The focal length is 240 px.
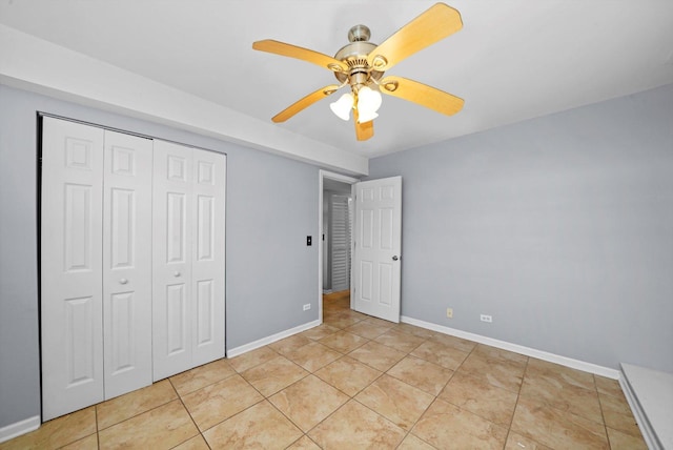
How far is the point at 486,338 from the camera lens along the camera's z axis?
2.84 meters

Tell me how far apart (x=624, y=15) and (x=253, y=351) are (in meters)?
3.74

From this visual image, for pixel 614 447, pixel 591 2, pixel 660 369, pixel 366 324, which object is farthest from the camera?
pixel 366 324

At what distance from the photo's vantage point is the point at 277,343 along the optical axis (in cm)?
286

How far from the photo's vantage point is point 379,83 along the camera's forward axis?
49.7 inches

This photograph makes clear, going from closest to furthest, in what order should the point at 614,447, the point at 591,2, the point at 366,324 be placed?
1. the point at 591,2
2. the point at 614,447
3. the point at 366,324

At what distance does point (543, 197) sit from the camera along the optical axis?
8.23ft

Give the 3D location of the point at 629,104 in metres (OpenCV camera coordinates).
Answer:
(2.55, -1.05, 2.12)

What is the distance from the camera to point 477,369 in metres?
2.32

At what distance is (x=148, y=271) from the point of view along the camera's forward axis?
2045 mm

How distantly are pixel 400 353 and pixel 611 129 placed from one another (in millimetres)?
2900

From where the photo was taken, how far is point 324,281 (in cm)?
548

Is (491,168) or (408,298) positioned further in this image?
(408,298)

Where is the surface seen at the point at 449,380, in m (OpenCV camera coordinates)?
(1.00, 1.37, 2.16)

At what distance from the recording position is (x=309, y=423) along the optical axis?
1.67 m

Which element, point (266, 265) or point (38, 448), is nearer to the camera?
point (38, 448)

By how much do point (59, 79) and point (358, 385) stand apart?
308 cm

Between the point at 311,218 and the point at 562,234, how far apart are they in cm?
272

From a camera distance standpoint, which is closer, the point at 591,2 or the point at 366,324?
the point at 591,2

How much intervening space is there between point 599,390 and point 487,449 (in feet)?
4.46

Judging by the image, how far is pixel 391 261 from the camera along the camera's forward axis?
351 centimetres

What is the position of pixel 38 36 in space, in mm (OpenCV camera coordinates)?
(-1817, -1150, 1490)

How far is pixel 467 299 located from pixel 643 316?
1355 millimetres
